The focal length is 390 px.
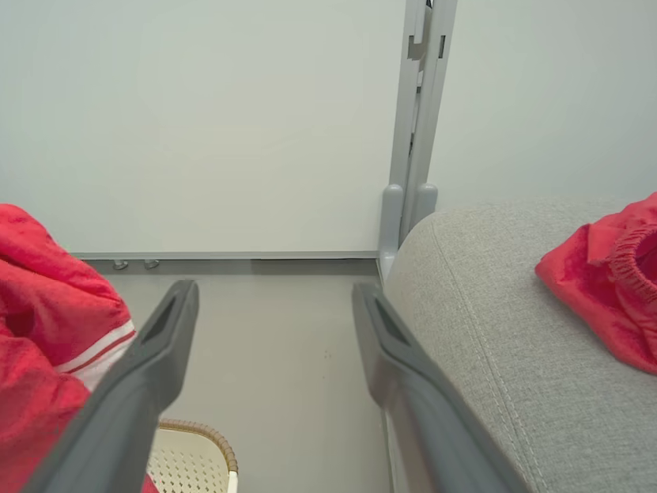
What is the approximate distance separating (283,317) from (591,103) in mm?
680

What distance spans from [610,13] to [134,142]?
0.854 meters

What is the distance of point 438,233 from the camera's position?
0.472 m

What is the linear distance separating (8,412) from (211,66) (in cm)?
66.0

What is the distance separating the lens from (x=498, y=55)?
709 millimetres

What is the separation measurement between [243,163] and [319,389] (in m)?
0.461

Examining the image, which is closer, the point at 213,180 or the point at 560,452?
the point at 560,452

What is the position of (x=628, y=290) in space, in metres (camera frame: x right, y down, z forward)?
(0.186, 0.028, 0.271)

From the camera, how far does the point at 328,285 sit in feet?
2.978

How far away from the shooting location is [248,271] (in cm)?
94.9

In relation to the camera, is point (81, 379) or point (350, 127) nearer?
point (81, 379)

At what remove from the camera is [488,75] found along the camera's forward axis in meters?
0.723

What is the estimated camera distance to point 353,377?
2.251 ft

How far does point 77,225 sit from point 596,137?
1079 millimetres

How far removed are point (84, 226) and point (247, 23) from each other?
1.893 ft

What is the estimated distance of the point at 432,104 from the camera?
29.36 inches

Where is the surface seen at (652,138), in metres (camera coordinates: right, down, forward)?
(0.577, -0.194, 0.787)

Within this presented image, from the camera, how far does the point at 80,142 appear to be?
2.415 feet

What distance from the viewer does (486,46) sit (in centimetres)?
70.1

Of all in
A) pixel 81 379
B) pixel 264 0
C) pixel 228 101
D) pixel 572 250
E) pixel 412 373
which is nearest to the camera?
pixel 412 373

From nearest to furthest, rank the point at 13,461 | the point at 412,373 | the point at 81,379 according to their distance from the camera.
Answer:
1. the point at 412,373
2. the point at 13,461
3. the point at 81,379

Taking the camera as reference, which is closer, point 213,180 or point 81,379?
point 81,379

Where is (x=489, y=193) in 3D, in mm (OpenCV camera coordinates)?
(314, -104, 835)
